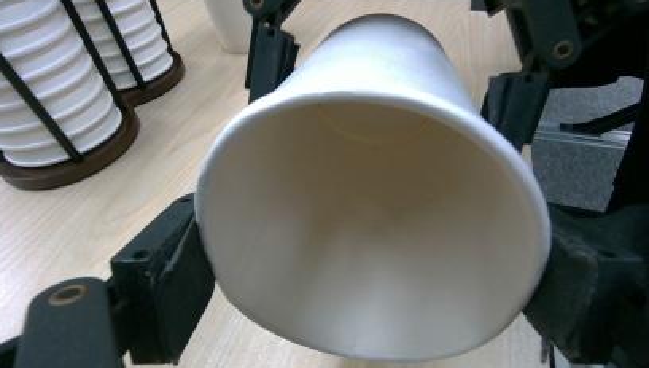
The camera is separated from the point at [242, 19] by 35.0 cm.
The camera's distance to the point at [105, 190] is greater than its distance to the point at [463, 217] by 16.2 cm.
In this image, the depth of the point at [269, 190] is roughly 9.0 cm.
A string stretched from the point at [269, 250] to the point at [32, 166] would measure 25.7 cm.
The distance between the lens and the point at [355, 348] is 8.2 cm.
Depth-wise, of the point at [269, 250] and the point at [32, 166], the nearer is the point at [269, 250].
The distance separating the point at [269, 190] and the point at [105, 190] is roughly 21.1 cm.
